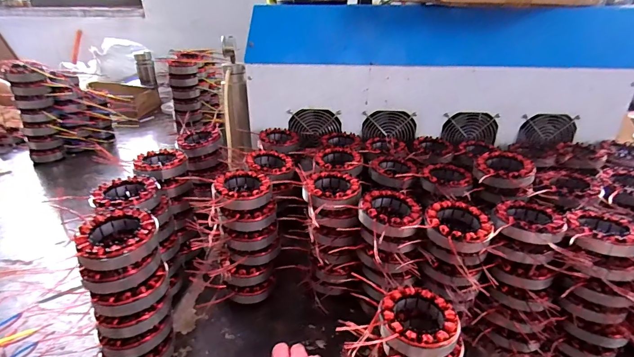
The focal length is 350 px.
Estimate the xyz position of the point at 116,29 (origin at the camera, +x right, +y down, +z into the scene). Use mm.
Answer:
(-1161, -859, 2041)

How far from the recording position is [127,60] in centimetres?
161.7

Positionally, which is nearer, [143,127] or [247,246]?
[247,246]

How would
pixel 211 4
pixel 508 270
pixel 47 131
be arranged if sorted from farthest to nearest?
1. pixel 211 4
2. pixel 47 131
3. pixel 508 270

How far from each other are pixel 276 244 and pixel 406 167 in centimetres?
27.2

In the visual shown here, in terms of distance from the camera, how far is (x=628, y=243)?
425 millimetres

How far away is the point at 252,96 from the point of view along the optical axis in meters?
0.738

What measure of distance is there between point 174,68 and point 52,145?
407mm

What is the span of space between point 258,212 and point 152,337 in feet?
0.673

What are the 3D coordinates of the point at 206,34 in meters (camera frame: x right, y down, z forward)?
(-0.671, -0.876, 2.147)

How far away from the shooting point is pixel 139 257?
39.9 cm

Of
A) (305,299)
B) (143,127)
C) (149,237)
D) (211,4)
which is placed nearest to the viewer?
(149,237)

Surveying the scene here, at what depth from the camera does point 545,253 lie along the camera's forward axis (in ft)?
1.504

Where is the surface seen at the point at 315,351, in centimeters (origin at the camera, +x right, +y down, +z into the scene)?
(-0.2, 24.3, 49.5)

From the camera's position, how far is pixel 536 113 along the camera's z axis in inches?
28.47

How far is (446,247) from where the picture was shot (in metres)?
0.458

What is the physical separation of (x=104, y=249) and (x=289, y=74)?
48.0 cm

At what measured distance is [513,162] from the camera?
1.934 ft

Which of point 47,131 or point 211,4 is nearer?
point 47,131

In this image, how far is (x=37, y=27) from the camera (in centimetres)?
198.0

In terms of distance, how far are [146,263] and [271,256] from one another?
190 mm

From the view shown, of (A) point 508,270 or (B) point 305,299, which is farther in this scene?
(B) point 305,299

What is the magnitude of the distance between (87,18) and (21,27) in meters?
0.365
